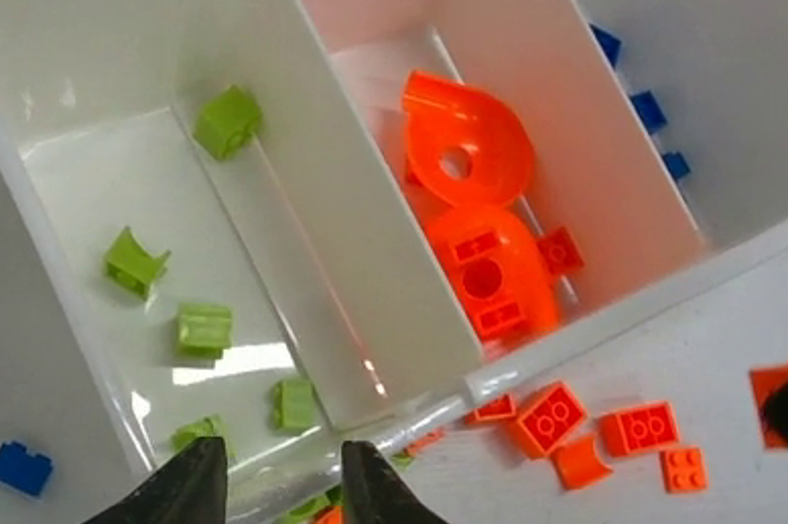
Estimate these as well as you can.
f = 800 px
Which would be the incorrect pick if the instruction was 'take the one on the right in this view', the small orange lego at <551, 415> or the blue lego at <19, 470>? Format: JSON

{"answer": "the blue lego"}

To crop the small orange lego at <551, 415> out of the photo while keeping the green lego at <230, 116>, which edge should you trim from: top or bottom? Format: JSON

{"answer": "bottom"}

Moving a pointer leftward across the image, is the green lego at <230, 116> reached after the small orange lego at <551, 415>? Format: JSON

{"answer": "yes"}

If the photo is cropped starting at the lower edge, would the blue lego at <19, 470> be removed before the green lego at <230, 116>? Format: JSON

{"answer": "yes"}

To carry the blue lego at <19, 470> over to the green lego at <230, 116>, should the arm head toward the right side of the frame? Format: JSON

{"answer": "yes"}

